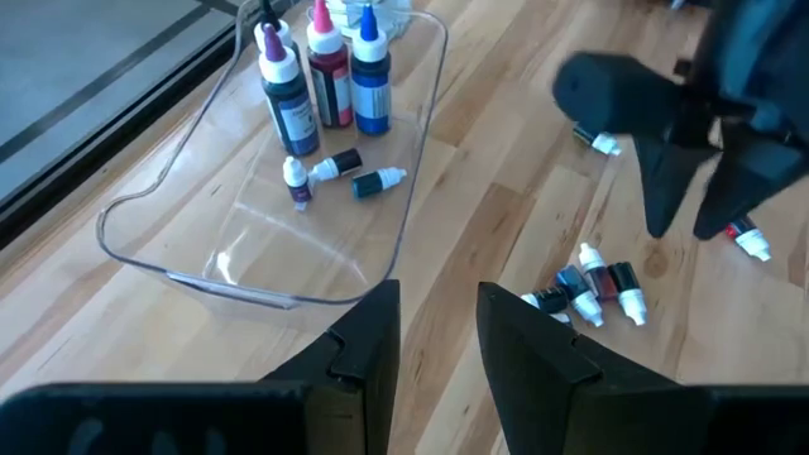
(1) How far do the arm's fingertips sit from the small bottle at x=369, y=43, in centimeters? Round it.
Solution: 26 cm
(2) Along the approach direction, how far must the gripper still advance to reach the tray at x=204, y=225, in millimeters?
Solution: 233 mm
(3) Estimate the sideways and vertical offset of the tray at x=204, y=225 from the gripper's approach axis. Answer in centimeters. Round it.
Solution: 19 cm left; 6 cm down
